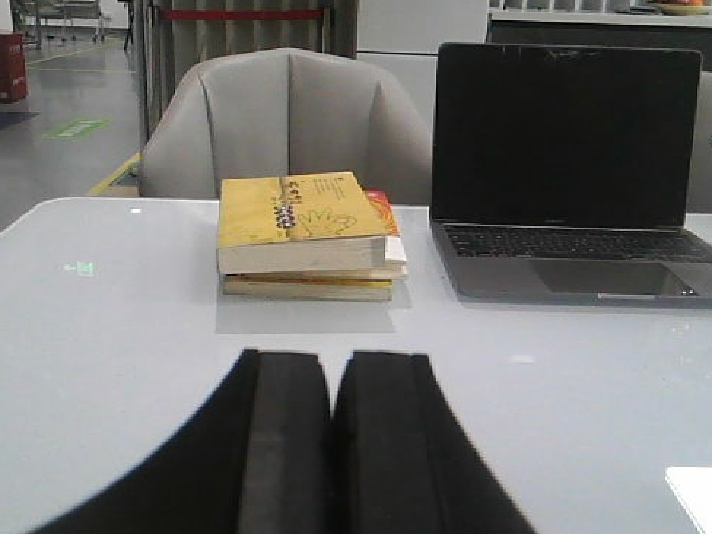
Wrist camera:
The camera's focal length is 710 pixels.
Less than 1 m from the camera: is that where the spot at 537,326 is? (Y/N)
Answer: Y
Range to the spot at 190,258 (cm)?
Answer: about 72.2 cm
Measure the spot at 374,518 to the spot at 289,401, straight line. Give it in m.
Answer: about 0.028 m
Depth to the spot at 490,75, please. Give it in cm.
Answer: about 80.0 cm
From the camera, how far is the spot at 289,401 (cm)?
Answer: about 10.1 cm
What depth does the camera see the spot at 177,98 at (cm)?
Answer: about 112.1 cm
